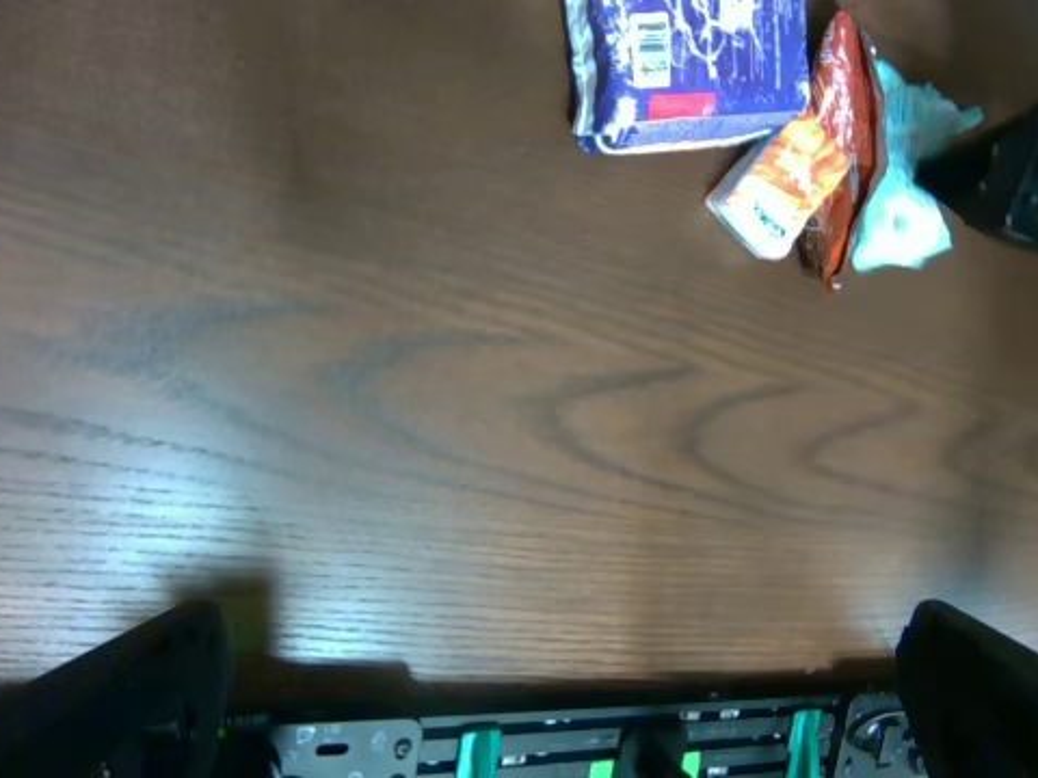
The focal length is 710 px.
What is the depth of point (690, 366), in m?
0.435
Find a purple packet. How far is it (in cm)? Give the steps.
Pixel: (693, 72)
Endpoints: (576, 76), (807, 76)
Size in pixels = 807 − 576 = 231 px
Physical size ≈ 12.4 cm
Depth = focal length × physical size / size in pixels = 710 × 12.4 / 231 = 38.1 cm
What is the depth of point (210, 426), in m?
0.330
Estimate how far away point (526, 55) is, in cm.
36.9
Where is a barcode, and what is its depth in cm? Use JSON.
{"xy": [645, 35], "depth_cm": 33.7}
